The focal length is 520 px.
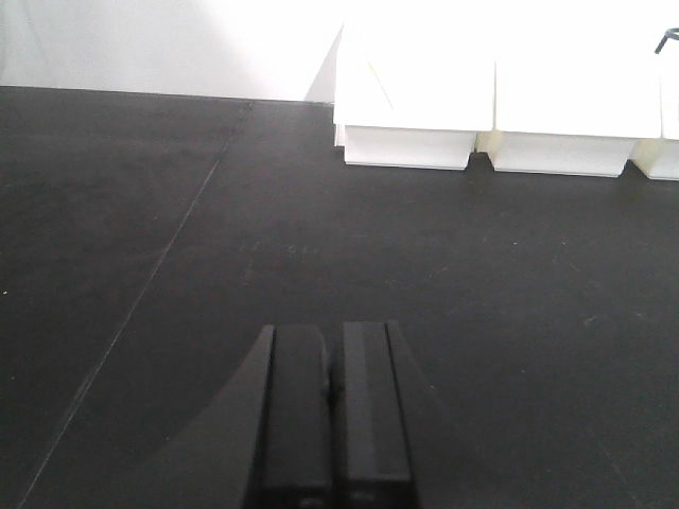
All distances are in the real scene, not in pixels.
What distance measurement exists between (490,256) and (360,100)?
0.669ft

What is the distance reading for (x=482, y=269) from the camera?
1.323 feet

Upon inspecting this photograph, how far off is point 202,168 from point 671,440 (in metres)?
0.444

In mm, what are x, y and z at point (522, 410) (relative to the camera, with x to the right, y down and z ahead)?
(108, 101, 294)

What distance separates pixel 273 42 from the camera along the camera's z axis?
70.4 centimetres

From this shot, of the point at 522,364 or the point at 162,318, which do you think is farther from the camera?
the point at 162,318

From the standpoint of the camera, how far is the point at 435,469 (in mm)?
71

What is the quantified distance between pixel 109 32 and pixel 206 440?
75.1 centimetres

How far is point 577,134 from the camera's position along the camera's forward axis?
503mm

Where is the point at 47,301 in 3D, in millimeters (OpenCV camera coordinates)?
(-189, 49, 356)

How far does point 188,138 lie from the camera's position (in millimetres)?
606

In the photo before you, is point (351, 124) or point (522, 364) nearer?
point (522, 364)

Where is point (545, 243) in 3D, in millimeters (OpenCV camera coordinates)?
(181, 11, 439)

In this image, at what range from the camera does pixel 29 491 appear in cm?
24.3

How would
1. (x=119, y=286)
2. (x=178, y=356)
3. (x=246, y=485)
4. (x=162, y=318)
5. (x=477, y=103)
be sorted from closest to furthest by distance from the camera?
1. (x=246, y=485)
2. (x=178, y=356)
3. (x=162, y=318)
4. (x=119, y=286)
5. (x=477, y=103)

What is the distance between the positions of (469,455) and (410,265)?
13.18 inches

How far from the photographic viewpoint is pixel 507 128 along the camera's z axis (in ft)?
1.665

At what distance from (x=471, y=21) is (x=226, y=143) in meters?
0.345

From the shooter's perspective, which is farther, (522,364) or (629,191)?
(629,191)

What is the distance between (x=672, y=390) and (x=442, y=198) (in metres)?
0.243

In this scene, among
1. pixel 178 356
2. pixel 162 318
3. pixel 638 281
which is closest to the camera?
pixel 178 356

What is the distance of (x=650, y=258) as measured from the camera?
427 millimetres

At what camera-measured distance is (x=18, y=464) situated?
25.4 cm
